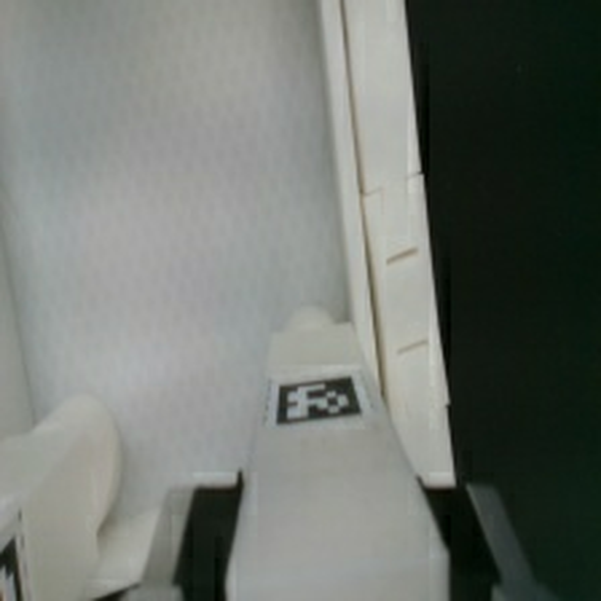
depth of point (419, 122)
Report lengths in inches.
approx. 7 in
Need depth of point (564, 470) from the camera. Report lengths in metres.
approx. 0.19 m
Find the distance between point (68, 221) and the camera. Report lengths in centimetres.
approx. 18 cm
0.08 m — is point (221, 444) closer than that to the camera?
nope
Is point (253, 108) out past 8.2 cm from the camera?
yep
